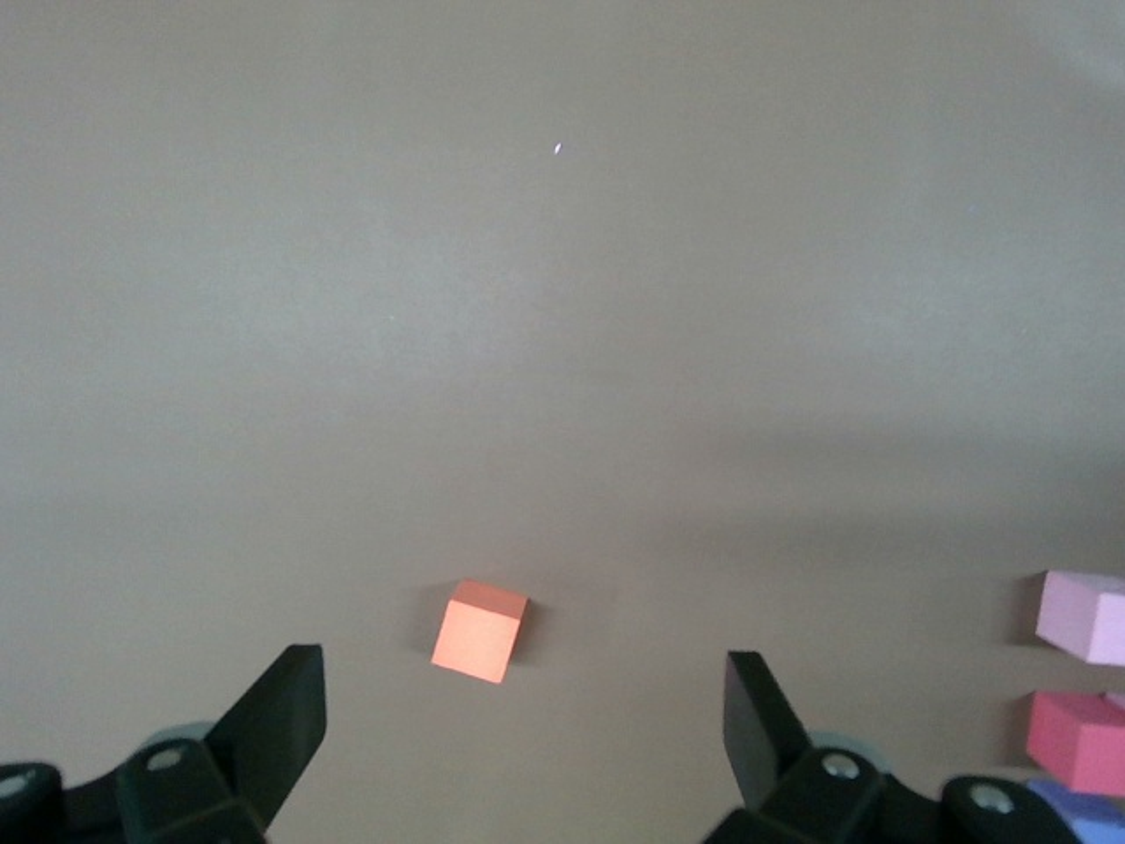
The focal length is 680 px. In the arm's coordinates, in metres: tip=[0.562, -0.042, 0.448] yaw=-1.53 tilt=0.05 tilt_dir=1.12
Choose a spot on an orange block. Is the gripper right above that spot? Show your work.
Orange block: at (475, 646)
Spot straight below the gripper: (579, 465)
Error right in the picture ≈ -0.091 m
Error up in the picture ≈ -0.148 m
Picture right, in the arm's axes = (cos(yaw), sin(yaw)) = (cos(-1.53), sin(-1.53)) = (0.041, -0.999)
Picture up, in the arm's axes = (-sin(yaw), cos(yaw)) = (0.999, 0.041)
Move = error right · picture right + error up · picture up = -0.091 · (0.041, -0.999) + (-0.148) · (0.999, 0.041) = (-0.152, 0.085) m
New position = tip + move = (0.562, -0.042) + (-0.152, 0.085) = (0.410, 0.043) m
Length of the move = √((-0.152)² + 0.085²) = 0.174 m
Lined up (within 0.02 m)? 0.174 ≥ 0.02, so no
